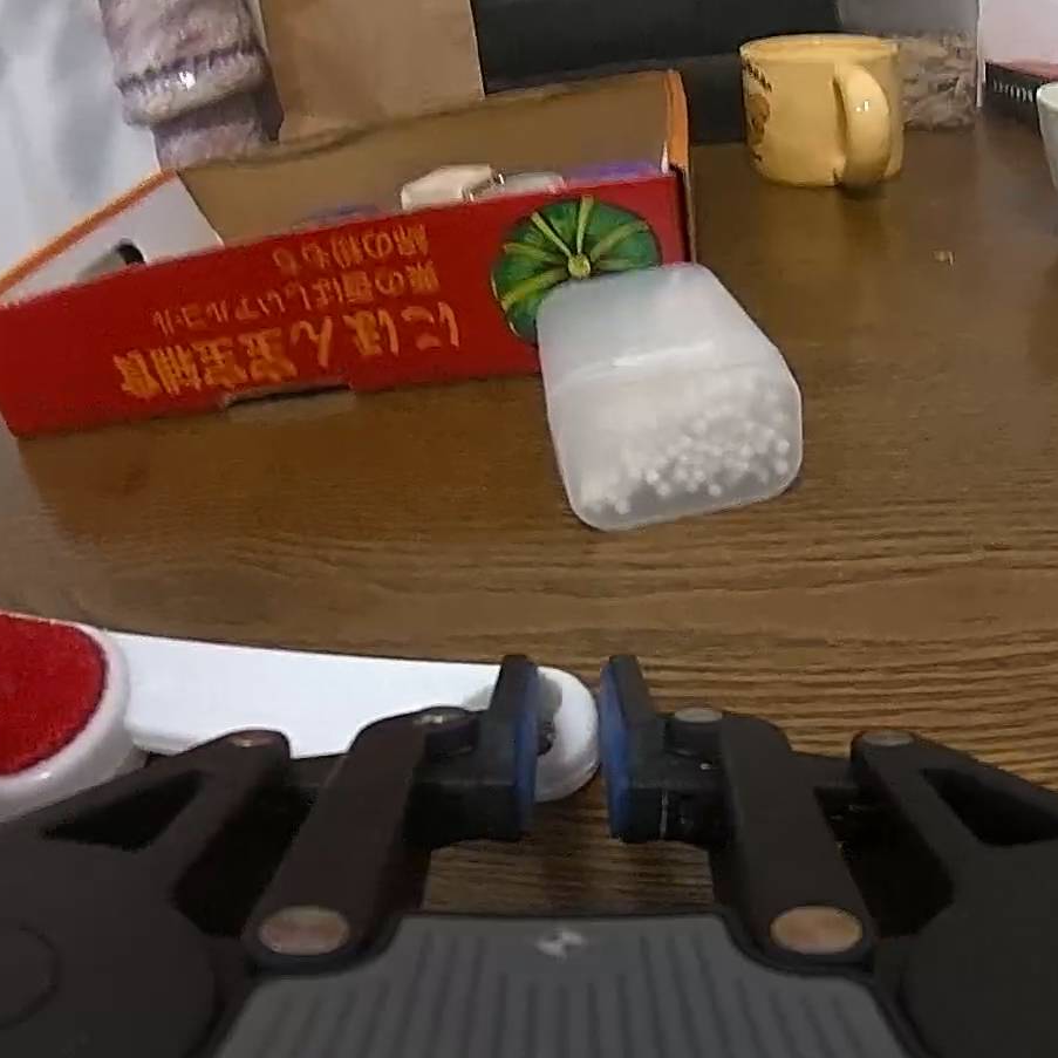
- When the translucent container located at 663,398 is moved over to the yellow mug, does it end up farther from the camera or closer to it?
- Farther
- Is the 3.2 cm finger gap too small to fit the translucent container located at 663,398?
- Yes
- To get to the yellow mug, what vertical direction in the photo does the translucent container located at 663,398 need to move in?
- Up
